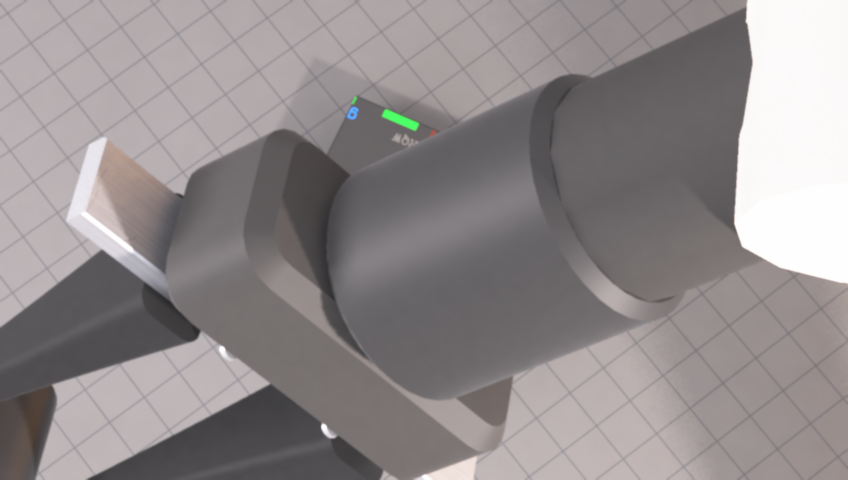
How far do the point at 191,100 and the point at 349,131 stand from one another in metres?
0.07

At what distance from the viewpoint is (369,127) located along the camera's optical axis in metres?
1.07

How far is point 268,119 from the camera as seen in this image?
1.10 metres

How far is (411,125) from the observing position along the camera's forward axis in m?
1.07

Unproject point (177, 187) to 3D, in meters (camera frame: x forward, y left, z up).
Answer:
(1.089, 0.101, 0.021)

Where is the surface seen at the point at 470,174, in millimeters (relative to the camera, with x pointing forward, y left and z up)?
(553, -10, 14)

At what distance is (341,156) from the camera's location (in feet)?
3.49

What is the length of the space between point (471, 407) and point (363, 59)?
1.702 feet

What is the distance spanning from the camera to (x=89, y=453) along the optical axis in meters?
1.05

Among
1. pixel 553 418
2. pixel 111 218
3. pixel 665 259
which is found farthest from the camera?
pixel 553 418

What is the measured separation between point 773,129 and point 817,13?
0.02m

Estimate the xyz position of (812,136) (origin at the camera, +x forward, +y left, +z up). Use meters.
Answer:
(0.490, -0.071, 0.019)

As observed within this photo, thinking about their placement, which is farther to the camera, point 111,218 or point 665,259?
point 111,218

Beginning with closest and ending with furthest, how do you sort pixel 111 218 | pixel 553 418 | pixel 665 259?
pixel 665 259, pixel 111 218, pixel 553 418

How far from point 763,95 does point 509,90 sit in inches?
23.57

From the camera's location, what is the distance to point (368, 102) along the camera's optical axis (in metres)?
1.07

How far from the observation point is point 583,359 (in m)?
1.07

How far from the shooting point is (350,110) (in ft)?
3.51

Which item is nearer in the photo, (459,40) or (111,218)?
(111,218)

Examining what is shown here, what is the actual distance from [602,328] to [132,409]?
0.53 metres

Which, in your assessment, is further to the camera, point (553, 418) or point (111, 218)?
point (553, 418)

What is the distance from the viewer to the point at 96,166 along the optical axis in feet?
1.92
